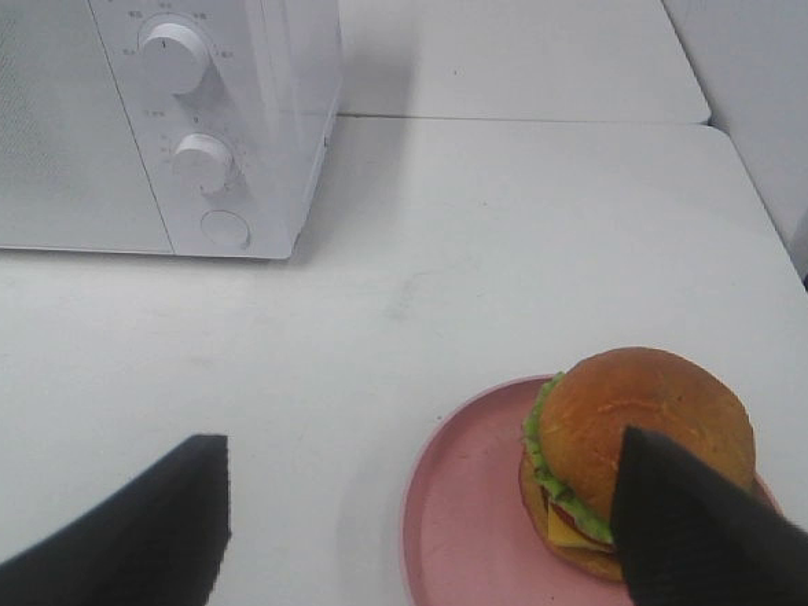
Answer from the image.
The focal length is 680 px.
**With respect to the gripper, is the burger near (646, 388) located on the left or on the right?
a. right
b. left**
a

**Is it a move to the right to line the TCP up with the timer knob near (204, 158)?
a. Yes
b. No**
b

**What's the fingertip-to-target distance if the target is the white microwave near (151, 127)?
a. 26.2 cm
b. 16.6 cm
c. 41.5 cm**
c

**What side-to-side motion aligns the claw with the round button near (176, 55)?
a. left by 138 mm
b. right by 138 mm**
a

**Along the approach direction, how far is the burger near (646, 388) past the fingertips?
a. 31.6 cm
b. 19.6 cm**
b

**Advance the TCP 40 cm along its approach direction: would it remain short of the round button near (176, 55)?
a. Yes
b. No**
b

